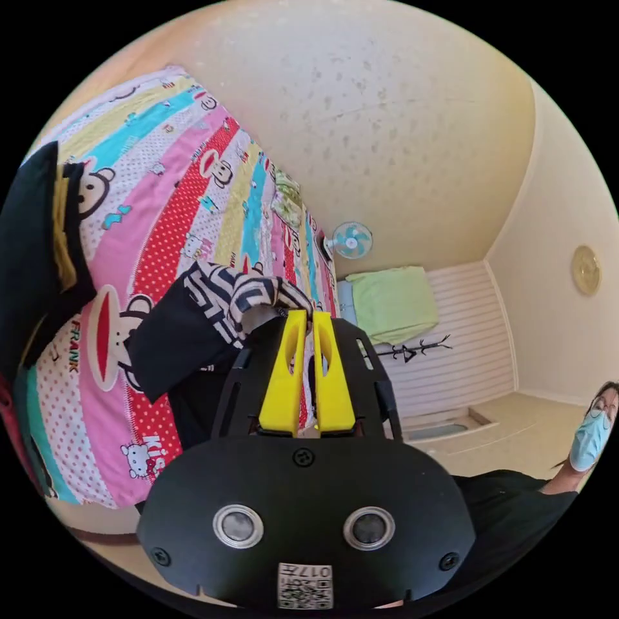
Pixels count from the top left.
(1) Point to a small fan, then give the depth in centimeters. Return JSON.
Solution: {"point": [351, 240], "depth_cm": 136}
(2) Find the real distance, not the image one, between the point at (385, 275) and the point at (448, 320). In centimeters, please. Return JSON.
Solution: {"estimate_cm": 108}
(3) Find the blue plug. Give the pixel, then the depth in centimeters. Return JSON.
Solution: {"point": null, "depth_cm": null}
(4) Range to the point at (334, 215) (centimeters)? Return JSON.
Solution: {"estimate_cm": 142}
